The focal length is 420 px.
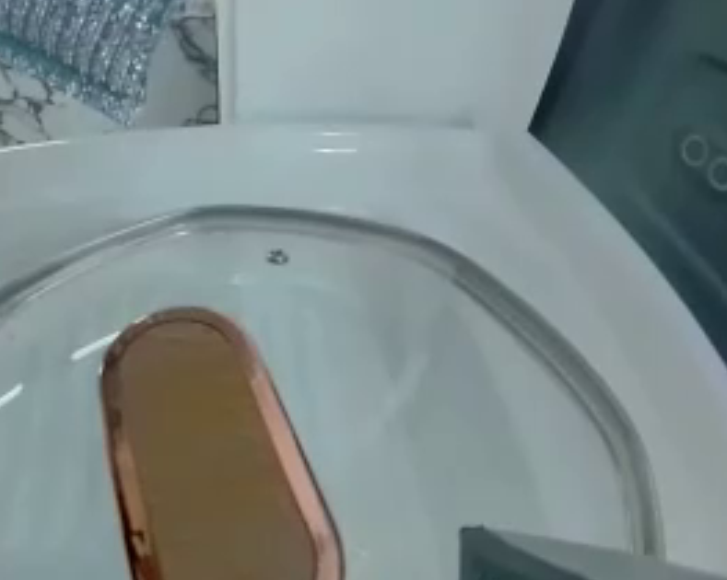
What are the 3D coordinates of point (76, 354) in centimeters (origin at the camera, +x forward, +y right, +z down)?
(15.9, -13.1, 2.9)

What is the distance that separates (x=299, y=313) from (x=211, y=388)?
0.424 ft

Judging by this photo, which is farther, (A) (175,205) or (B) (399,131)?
(B) (399,131)

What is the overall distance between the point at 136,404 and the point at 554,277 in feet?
0.703

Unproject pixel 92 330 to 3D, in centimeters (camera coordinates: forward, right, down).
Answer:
(16.9, -12.7, 1.8)

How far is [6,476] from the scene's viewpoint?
0.380ft

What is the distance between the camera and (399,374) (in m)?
0.192

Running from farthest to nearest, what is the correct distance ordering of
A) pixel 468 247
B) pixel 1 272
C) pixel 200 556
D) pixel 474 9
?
pixel 474 9, pixel 468 247, pixel 1 272, pixel 200 556

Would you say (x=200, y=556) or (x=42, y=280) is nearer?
(x=200, y=556)

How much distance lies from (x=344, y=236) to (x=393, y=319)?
4.8 cm

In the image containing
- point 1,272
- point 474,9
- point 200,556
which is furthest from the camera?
point 474,9

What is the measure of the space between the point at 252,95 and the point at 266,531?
0.272 meters

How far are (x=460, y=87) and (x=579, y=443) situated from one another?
0.832 ft

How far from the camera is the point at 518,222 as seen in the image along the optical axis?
0.835 feet

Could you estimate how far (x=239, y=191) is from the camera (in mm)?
221

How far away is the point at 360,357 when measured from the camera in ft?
0.646

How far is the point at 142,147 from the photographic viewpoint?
0.220m

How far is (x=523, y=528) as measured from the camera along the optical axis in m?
0.149

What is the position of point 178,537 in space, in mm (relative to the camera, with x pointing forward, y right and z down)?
(57, -28, 42)

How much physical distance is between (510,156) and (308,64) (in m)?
0.144

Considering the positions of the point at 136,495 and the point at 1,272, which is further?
the point at 1,272

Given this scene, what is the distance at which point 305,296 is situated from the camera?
0.212m

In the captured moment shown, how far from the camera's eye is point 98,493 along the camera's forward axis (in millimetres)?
131
